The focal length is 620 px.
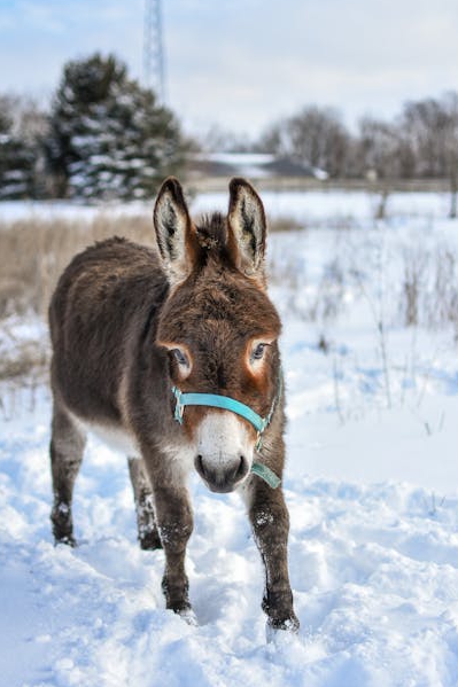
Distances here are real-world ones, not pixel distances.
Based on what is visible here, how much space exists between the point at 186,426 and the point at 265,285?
28.9 inches

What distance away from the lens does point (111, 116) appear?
3020 centimetres

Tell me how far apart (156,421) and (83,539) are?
160 centimetres

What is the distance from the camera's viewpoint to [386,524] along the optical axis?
3.69m

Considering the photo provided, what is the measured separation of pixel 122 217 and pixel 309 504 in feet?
32.9

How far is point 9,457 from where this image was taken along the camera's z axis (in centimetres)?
518

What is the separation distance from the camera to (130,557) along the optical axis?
11.8ft

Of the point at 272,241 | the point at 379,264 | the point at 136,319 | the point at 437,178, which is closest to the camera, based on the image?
the point at 136,319

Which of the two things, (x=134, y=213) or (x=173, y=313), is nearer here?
(x=173, y=313)

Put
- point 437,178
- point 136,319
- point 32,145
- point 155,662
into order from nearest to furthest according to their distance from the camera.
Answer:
point 155,662, point 136,319, point 32,145, point 437,178

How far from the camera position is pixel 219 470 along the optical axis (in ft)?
6.97

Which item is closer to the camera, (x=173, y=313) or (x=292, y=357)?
(x=173, y=313)

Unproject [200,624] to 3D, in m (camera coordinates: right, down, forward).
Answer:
(-0.14, 1.33, 2.93)

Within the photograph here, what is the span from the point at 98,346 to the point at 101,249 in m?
1.03

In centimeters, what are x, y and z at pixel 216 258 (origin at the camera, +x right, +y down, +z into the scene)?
(-5, -35, 260)

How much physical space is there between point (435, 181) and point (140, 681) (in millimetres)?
50200

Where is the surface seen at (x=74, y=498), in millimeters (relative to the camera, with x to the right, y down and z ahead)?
(-1167, 1168, 4706)

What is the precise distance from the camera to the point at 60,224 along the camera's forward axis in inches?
467

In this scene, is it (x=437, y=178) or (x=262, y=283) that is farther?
(x=437, y=178)

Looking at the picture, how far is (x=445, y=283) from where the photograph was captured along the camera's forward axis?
859 cm

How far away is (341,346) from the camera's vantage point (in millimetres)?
8117

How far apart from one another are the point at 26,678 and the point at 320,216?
86.4 ft

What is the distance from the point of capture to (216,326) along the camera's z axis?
233cm
